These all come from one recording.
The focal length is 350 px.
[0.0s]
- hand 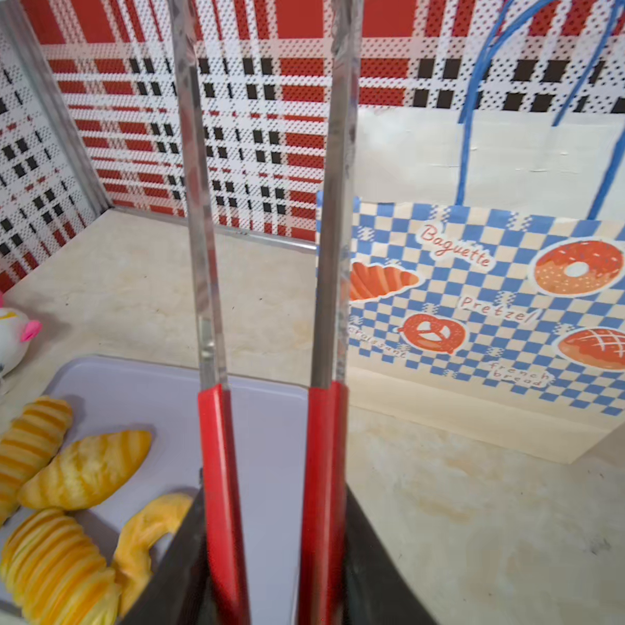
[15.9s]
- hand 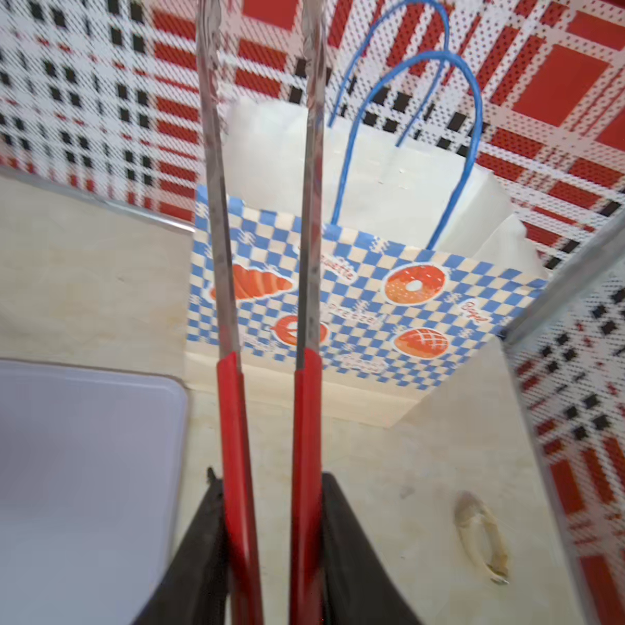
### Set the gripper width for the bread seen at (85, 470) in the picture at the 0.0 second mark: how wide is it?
It measures about 0.069 meters.

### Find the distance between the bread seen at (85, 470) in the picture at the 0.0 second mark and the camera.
Its depth is about 0.372 meters.

